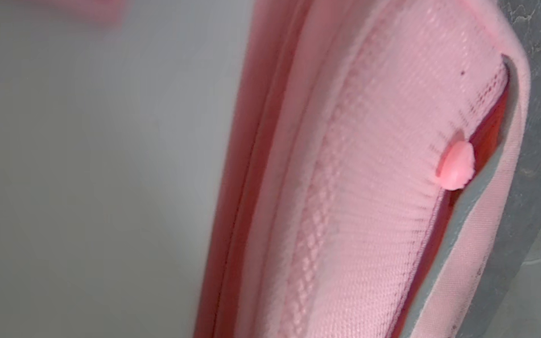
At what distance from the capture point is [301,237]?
2.83 inches

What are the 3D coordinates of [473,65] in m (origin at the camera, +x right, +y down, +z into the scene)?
(0.053, -0.025, 0.107)

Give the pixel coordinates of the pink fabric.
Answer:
[353,243]

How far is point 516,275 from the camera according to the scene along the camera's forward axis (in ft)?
2.45

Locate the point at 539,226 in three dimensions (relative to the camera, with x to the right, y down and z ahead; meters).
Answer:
(0.464, 0.097, 0.684)

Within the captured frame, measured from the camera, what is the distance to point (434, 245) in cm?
13.2

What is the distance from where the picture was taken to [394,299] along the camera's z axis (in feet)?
0.41

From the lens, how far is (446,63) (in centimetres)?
9.2

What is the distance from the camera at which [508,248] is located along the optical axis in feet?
1.94

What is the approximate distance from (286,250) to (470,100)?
0.248ft

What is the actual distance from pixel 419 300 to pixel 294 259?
89mm

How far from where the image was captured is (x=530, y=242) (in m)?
0.67

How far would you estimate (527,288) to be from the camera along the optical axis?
28.75 inches
